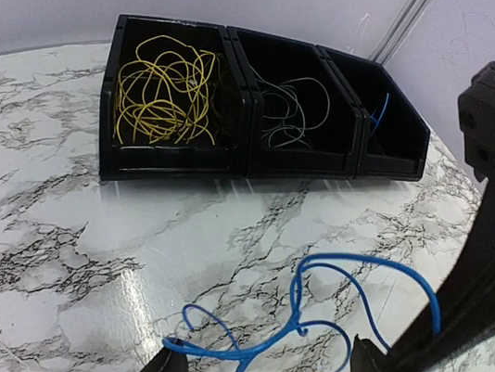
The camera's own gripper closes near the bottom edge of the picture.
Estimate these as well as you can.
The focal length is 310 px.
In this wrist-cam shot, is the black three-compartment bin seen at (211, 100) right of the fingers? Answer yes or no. no
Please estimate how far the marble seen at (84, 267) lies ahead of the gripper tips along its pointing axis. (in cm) 9.6 centimeters
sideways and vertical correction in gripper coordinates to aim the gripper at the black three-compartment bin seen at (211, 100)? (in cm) 6.0 centimeters left / 4.5 centimeters up
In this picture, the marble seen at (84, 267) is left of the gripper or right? left
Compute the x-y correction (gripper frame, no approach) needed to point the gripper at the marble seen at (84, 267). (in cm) 13.5 centimeters left / 4.5 centimeters down
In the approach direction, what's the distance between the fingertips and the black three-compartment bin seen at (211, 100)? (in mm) 268 millimeters
